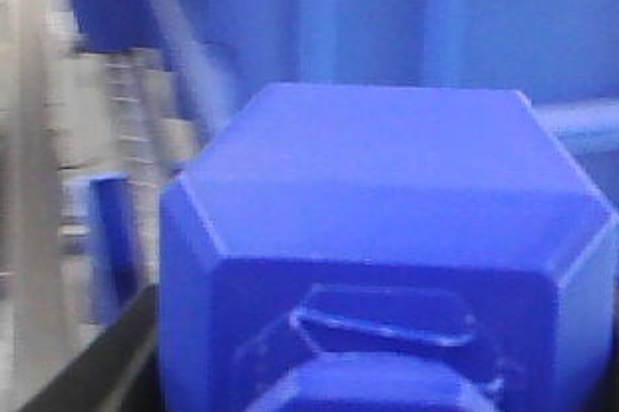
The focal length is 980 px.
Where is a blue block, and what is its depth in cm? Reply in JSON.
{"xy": [357, 223], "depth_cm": 9.2}
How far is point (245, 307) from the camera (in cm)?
8.7
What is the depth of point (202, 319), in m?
0.088
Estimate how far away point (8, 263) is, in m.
0.652
